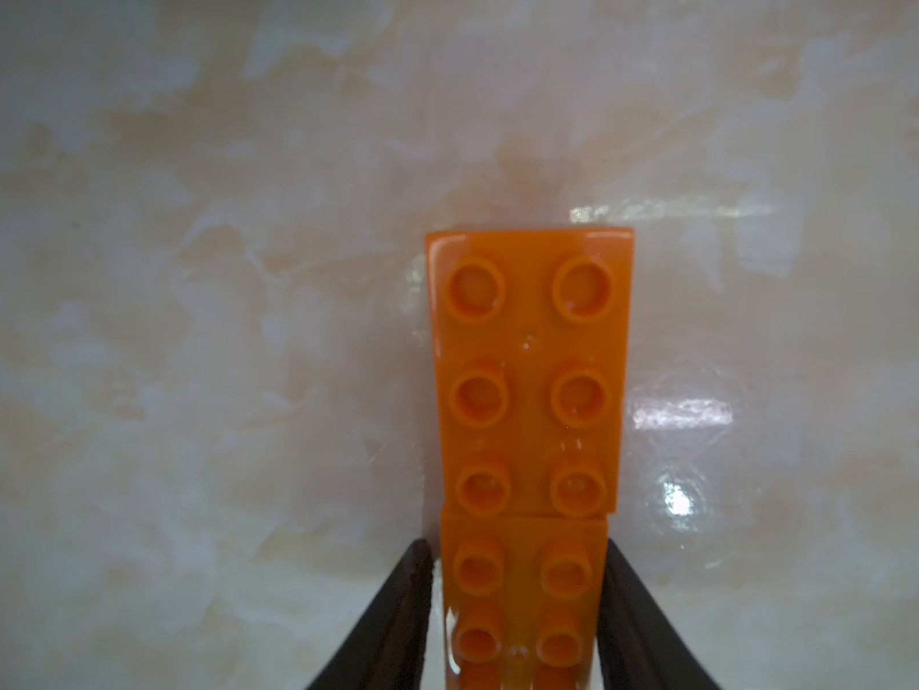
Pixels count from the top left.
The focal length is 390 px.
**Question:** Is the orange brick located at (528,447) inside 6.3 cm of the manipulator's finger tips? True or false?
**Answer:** True.

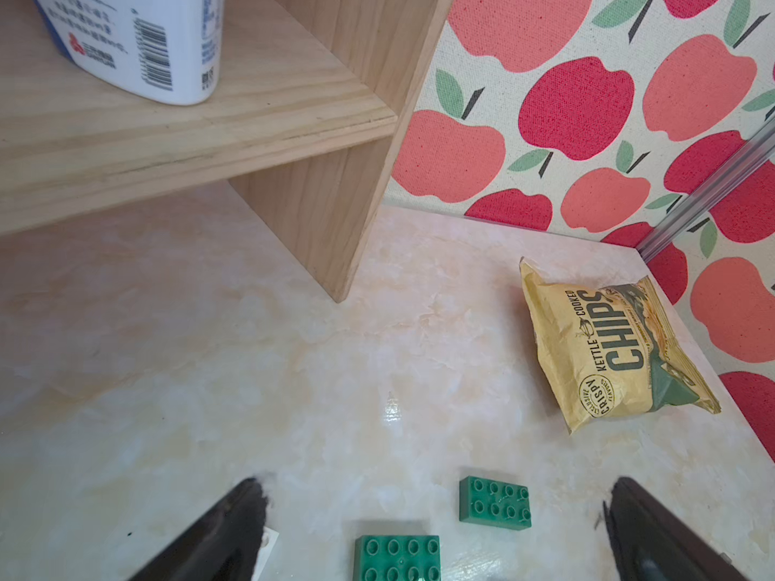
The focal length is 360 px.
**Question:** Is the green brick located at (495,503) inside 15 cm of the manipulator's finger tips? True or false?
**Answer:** False.

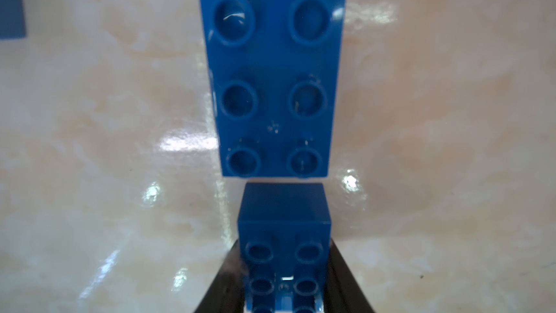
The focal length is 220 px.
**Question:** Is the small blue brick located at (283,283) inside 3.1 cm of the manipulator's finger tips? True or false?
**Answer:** True.

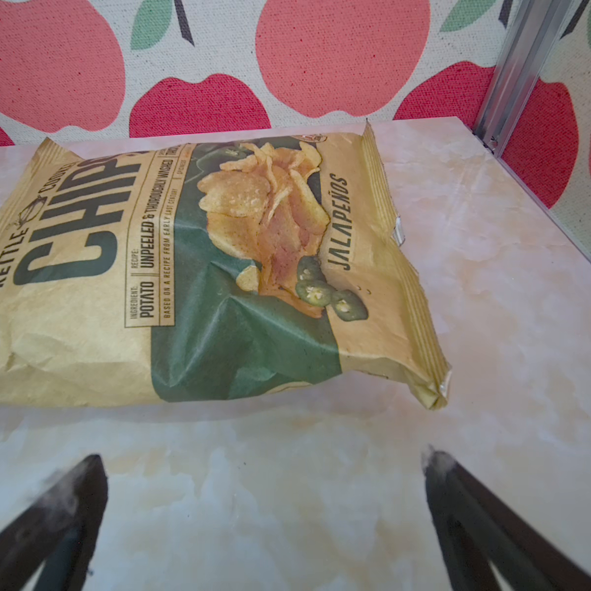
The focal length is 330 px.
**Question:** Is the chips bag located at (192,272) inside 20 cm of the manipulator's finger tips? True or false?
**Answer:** True.

